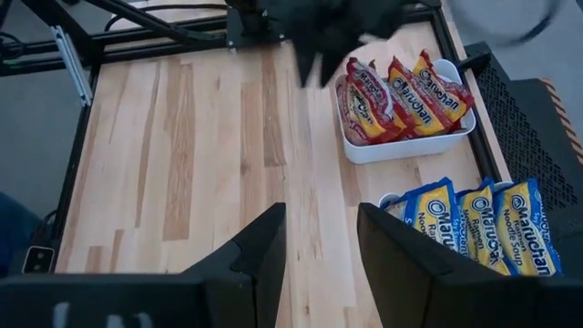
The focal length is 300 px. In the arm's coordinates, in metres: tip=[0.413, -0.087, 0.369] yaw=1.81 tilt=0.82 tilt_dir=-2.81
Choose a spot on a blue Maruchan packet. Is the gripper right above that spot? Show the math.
Blue Maruchan packet: at (531, 253)
Where the gripper would land: (325, 287)
Offset right in the picture ~ 0.245 m
Offset up in the picture ~ 0.029 m
Picture right, in the arm's axes = (cos(yaw), sin(yaw)) = (cos(1.81), sin(1.81)) = (-0.237, 0.972)
Picture up, in the arm's axes = (-sin(yaw), cos(yaw)) = (-0.972, -0.237)
Move = offset right * picture right + offset up * picture up = 0.245 * (-0.237, 0.972) + 0.029 * (-0.972, -0.237) = (-0.086, 0.231) m
Target = tip + move = (0.413, -0.087) + (-0.086, 0.231) = (0.327, 0.144) m
Length of the move = sqrt((-0.086)**2 + 0.231**2) = 0.246 m
Lined up (within 0.02 m)? 0.246 >= 0.02, so no
